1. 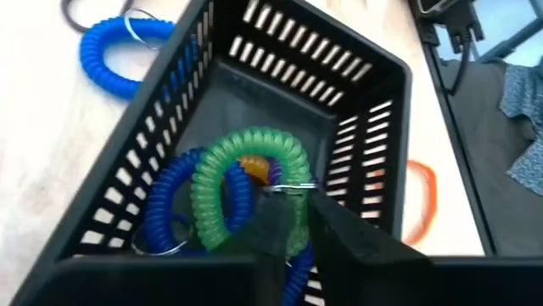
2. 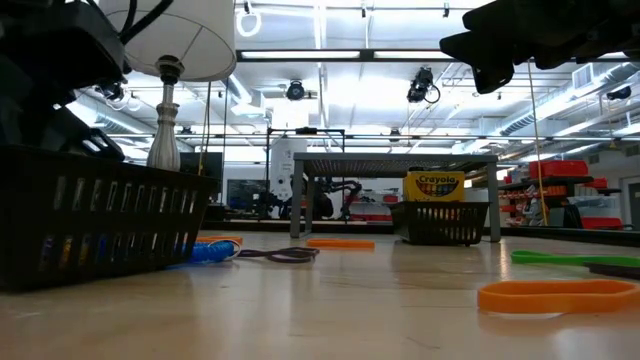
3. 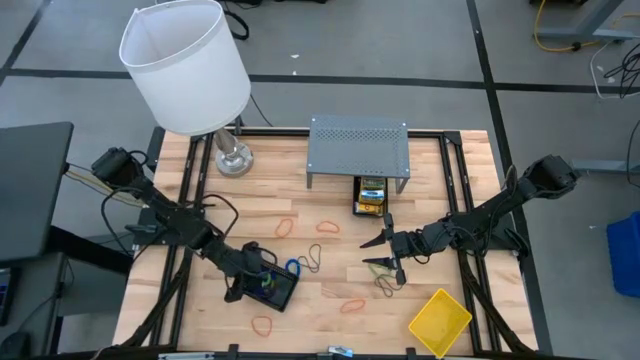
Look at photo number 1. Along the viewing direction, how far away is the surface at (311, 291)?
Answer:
~5.2 inches
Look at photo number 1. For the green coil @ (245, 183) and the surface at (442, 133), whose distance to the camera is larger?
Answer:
The surface at (442, 133)
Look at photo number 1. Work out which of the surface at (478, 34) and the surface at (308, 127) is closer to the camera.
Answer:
The surface at (308, 127)
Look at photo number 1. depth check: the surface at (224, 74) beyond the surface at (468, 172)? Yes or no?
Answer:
No
